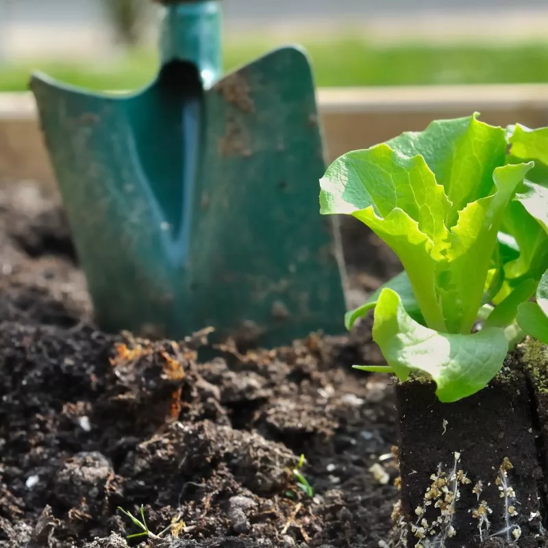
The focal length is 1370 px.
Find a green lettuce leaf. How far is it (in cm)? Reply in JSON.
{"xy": [433, 209], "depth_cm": 36.8}
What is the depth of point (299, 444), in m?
0.44
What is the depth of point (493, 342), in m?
0.35
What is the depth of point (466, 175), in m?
0.39
